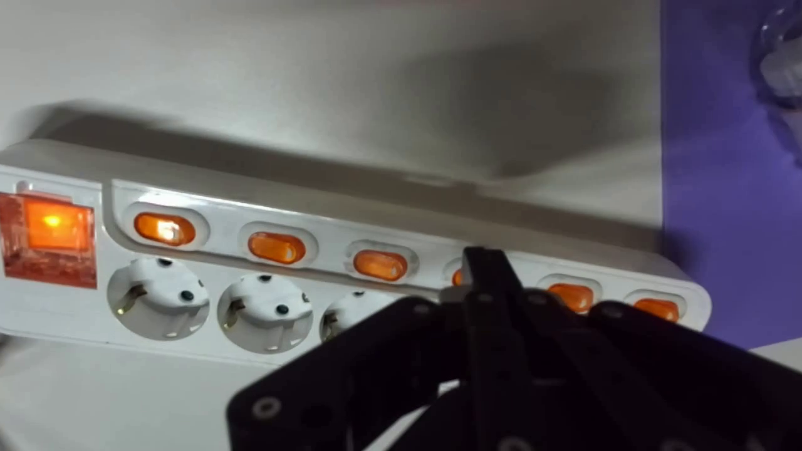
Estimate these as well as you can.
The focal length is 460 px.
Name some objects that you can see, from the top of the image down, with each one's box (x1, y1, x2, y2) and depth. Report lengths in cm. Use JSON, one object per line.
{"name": "purple mat", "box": [662, 0, 802, 348], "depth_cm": 22.3}
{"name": "white power strip", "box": [0, 141, 711, 365], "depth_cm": 18.7}

